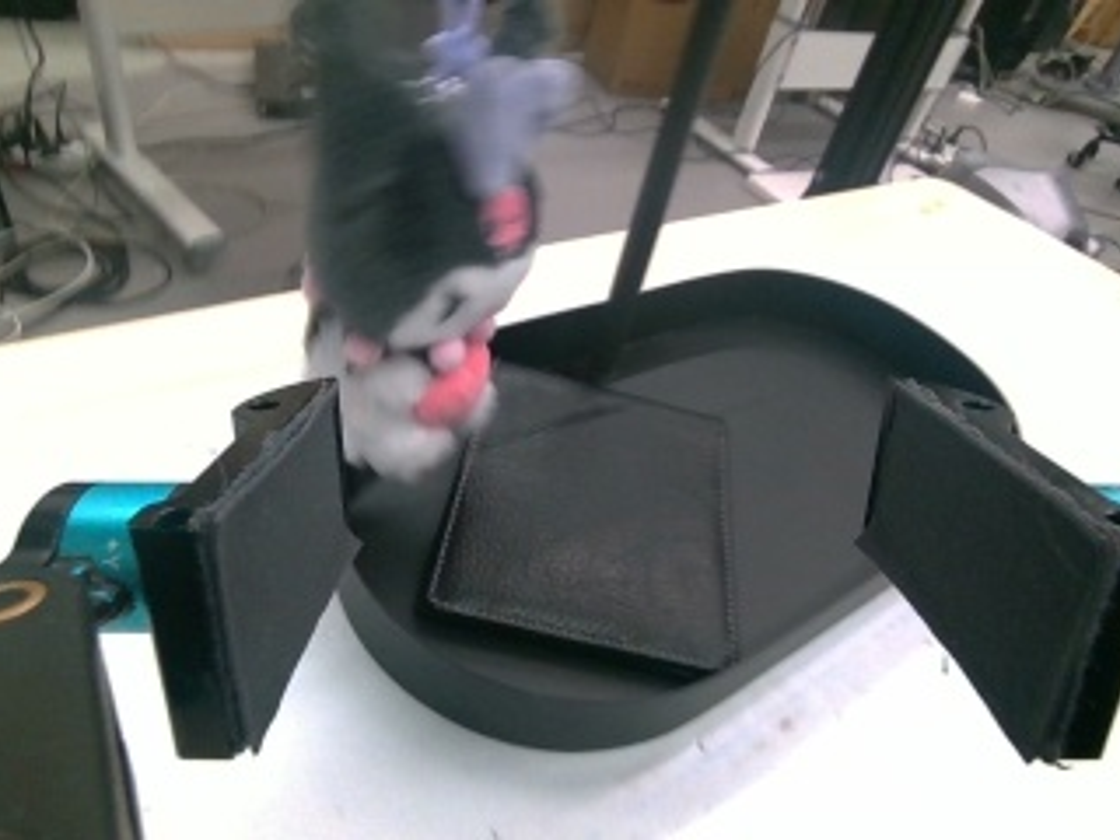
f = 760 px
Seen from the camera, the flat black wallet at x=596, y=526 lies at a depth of 25.0 cm.
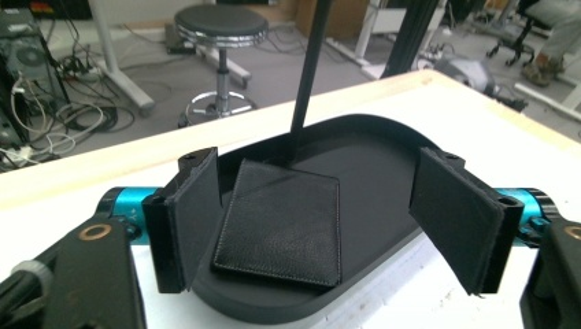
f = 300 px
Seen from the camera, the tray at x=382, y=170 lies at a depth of 34.0 cm.
